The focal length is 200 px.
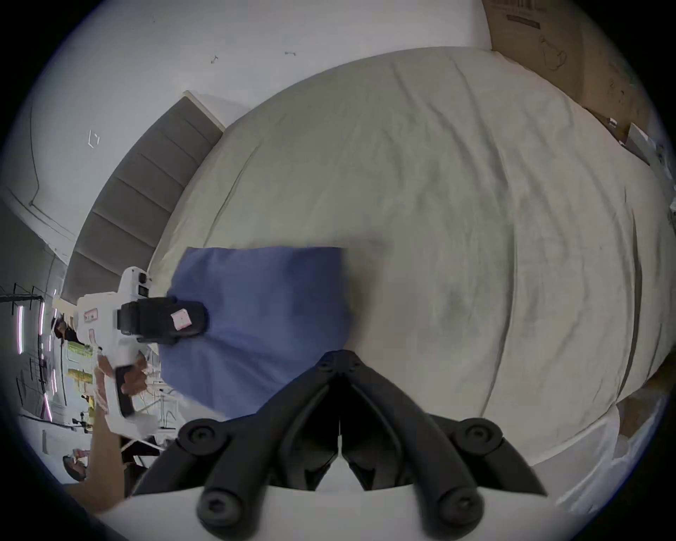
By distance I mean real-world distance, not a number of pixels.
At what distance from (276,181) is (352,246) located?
0.208m

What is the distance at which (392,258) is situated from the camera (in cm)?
18.2

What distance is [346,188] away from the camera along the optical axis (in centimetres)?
23.8

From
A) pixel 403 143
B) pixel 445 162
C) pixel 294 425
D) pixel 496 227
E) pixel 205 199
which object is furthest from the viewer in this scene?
pixel 205 199

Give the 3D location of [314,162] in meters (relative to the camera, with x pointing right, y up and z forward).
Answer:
(-0.038, 0.173, 0.288)

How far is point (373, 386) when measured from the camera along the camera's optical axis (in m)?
0.071

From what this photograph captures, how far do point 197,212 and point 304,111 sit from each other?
15.62 inches

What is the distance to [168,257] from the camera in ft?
1.453

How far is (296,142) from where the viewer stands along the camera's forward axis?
1.140ft

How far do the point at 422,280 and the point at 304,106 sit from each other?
0.568 m

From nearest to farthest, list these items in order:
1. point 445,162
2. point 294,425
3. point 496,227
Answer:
point 294,425
point 496,227
point 445,162

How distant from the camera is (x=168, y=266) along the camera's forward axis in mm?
419

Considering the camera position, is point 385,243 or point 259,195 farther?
point 259,195

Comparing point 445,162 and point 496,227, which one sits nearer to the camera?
point 496,227

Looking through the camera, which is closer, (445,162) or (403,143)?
(445,162)

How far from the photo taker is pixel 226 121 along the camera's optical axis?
0.848 meters

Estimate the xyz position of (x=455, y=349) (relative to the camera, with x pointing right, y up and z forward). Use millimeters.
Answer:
(92, -62, 132)

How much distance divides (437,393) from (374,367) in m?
0.057

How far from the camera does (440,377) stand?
0.423 feet

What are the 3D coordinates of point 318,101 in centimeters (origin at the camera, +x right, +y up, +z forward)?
(-5.4, 45.6, 41.3)

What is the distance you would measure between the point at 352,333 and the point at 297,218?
0.534ft

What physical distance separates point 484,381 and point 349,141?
34.8cm

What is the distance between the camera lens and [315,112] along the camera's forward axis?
1.251 feet
